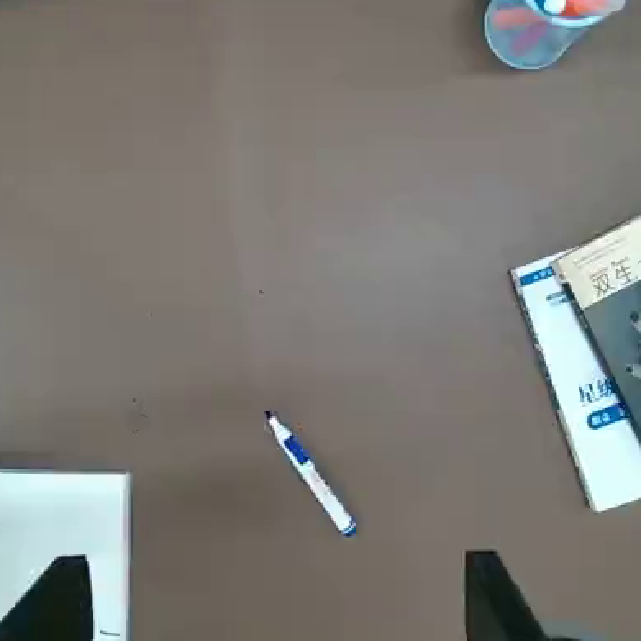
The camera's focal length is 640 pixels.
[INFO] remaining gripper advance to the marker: 416mm
